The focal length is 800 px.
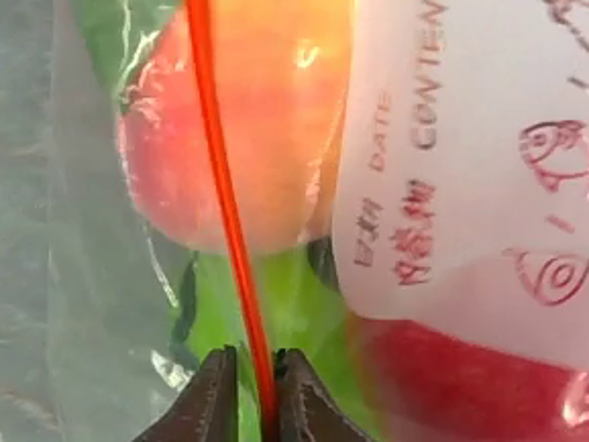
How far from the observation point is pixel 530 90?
0.149 metres

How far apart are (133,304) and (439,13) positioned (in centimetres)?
14.6

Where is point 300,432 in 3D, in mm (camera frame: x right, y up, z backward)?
(1, -28, -102)

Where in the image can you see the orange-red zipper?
(204, 72)

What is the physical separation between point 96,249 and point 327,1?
130mm

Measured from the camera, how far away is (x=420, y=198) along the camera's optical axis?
154 mm

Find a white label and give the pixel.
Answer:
[510, 43]

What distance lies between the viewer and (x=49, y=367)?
250 millimetres

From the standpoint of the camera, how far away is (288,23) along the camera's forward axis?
15.5cm

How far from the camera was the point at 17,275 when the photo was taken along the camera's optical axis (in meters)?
0.248

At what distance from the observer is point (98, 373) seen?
25.2cm

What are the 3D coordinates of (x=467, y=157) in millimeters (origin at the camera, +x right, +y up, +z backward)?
(32, 12, -151)

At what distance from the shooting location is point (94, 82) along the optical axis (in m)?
0.251

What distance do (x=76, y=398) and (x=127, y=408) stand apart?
0.055 ft

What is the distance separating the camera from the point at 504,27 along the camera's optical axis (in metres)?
0.147
